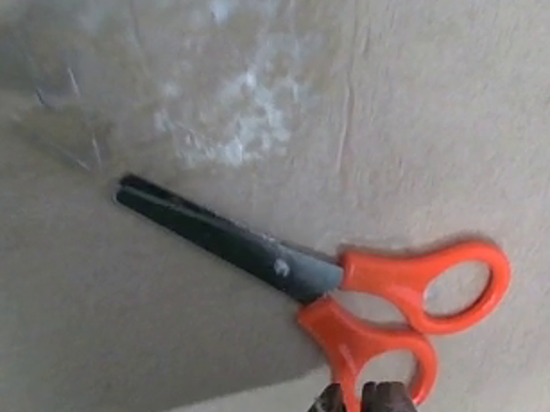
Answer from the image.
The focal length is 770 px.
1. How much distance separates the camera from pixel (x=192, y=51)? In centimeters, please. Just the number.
11.1
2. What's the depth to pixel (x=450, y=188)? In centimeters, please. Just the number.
14.7
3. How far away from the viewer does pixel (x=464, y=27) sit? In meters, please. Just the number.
0.130
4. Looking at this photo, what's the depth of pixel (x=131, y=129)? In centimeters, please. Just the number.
11.3
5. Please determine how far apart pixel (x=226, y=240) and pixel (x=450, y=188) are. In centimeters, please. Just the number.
4.6
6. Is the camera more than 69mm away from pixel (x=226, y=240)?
Yes
